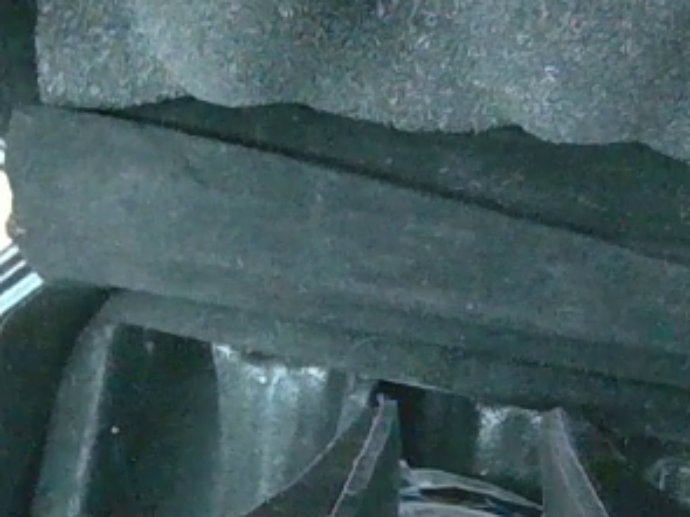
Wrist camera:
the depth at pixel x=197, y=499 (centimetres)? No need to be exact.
20
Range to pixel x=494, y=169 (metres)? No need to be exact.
0.14
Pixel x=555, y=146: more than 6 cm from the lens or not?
Yes
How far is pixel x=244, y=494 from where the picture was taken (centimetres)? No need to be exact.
20
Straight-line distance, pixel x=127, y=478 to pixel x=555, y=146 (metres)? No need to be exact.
0.10
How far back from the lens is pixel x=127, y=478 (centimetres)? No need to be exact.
20
